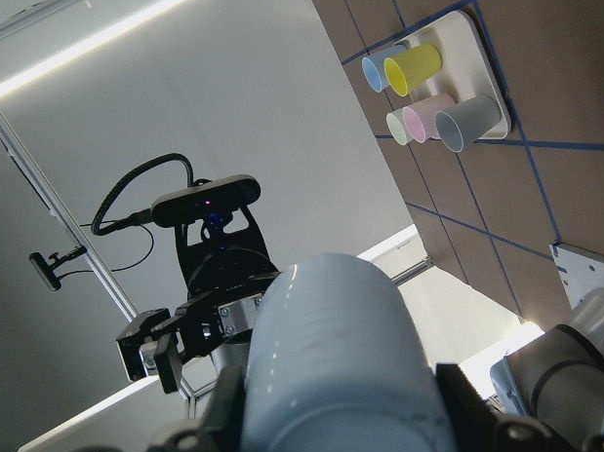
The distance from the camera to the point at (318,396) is 12 cm.
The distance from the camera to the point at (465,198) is 105 cm.
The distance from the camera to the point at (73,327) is 227 cm.
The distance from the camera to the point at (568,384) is 56 cm.
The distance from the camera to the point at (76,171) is 215 cm.
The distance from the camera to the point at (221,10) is 205 cm.
